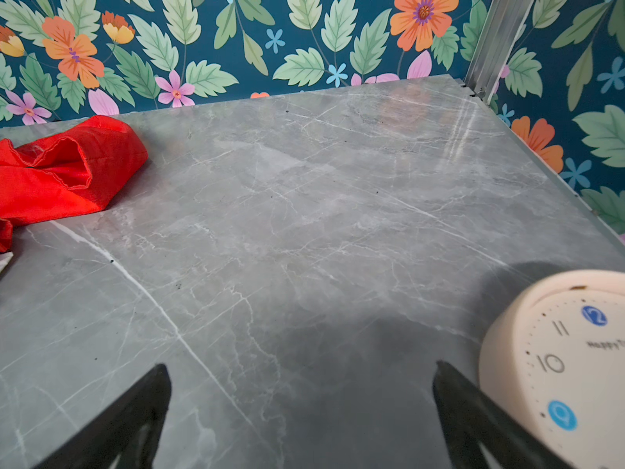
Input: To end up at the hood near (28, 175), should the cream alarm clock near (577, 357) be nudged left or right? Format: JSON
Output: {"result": "left"}
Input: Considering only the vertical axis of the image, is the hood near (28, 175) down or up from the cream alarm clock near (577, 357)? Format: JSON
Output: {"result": "up"}
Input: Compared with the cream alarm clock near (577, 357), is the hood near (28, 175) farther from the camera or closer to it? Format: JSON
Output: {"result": "farther"}
